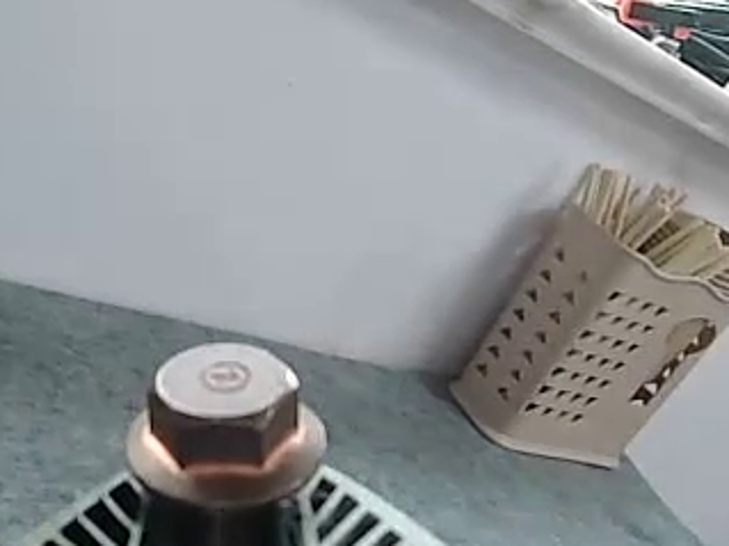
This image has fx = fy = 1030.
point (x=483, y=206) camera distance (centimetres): 66.9
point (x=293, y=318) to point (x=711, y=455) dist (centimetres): 45.5
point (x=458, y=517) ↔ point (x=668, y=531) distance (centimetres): 23.1
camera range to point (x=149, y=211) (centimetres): 55.4
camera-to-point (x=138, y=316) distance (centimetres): 58.7
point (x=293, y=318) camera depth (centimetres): 64.6
